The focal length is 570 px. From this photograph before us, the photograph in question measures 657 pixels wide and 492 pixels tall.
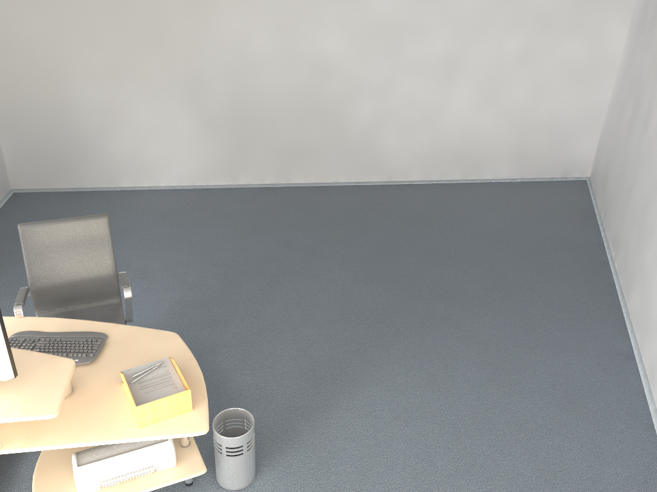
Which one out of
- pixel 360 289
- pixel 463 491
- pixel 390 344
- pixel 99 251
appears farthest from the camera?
pixel 360 289

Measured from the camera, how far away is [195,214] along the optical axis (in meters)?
5.93

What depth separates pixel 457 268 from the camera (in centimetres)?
514

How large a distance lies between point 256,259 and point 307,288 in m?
0.67

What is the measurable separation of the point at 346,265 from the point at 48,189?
3581 mm

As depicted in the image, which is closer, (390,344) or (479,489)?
(479,489)

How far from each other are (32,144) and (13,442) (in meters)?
4.70

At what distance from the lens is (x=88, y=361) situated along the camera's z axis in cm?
265

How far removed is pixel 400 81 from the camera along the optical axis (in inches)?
253

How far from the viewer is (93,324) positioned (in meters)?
2.94

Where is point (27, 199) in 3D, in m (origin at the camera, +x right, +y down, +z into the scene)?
(-3.23, -0.50, 6.11)

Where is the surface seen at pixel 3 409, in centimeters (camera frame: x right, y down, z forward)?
(-124, 62, 217)

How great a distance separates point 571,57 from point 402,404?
16.5 feet

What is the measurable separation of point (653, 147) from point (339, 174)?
332 centimetres

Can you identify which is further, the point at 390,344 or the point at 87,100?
the point at 87,100

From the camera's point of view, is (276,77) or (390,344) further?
(276,77)

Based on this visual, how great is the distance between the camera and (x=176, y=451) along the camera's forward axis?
279cm

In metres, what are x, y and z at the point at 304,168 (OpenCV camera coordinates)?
(-0.28, -0.91, 6.72)

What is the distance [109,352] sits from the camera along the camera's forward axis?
274cm

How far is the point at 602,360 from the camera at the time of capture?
4.03 metres

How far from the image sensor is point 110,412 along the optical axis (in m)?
2.39

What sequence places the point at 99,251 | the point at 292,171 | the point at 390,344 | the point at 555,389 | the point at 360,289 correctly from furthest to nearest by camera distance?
the point at 292,171 > the point at 360,289 > the point at 390,344 > the point at 555,389 > the point at 99,251

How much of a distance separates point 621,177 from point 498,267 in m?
1.66
